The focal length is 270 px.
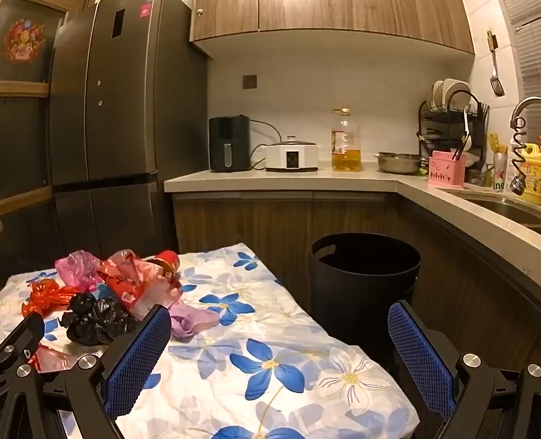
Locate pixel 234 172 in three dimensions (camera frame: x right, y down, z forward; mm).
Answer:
(-184, -239, 1321)

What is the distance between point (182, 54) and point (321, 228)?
110.0 cm

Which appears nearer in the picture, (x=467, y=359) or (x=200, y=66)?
(x=467, y=359)

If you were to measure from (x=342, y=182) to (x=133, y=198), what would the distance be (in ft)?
2.796

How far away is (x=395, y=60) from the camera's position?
1.291 m

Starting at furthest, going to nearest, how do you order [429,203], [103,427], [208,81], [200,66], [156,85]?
1. [208,81]
2. [200,66]
3. [156,85]
4. [429,203]
5. [103,427]

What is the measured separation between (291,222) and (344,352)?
77.5 cm

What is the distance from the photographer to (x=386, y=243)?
566 mm

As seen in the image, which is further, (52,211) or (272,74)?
(272,74)

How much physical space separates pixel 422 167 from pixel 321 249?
1124mm

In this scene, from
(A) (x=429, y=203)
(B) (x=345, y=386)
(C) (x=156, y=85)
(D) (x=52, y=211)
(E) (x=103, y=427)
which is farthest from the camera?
(D) (x=52, y=211)

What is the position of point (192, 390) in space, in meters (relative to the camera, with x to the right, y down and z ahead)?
(-0.098, 0.208, 0.265)

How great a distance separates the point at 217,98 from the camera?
151.5cm

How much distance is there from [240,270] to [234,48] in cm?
130.6

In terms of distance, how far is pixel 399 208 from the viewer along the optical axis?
0.992 metres

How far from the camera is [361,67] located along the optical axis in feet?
4.418

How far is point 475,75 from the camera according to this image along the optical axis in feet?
3.116

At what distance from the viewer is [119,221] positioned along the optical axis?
1043 mm

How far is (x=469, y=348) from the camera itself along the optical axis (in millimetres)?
402

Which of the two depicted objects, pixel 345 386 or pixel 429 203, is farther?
pixel 429 203

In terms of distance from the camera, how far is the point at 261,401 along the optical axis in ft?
0.835

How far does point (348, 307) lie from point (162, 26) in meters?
1.273

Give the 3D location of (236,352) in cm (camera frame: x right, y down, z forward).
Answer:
(-4.9, 18.2, 33.1)
